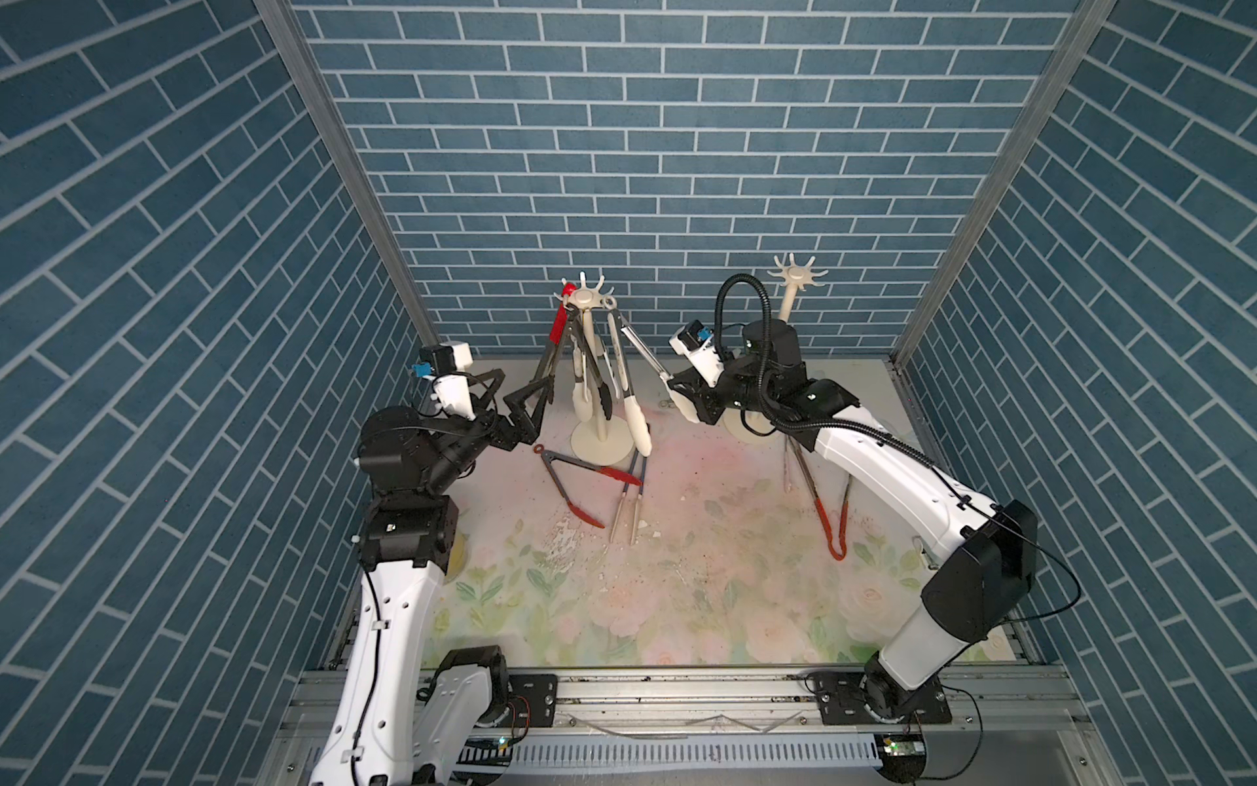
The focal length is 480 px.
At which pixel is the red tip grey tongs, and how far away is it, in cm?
(620, 475), 100.2 cm
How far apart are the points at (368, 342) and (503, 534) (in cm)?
46.9
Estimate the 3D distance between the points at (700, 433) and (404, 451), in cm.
70.8
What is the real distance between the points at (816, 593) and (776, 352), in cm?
51.0
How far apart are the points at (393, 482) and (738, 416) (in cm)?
45.1
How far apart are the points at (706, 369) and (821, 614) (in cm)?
49.9
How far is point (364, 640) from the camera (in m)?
0.43
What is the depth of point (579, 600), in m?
0.85
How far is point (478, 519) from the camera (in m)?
0.95
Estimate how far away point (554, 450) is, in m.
1.05
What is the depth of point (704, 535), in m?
0.93
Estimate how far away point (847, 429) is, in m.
0.54
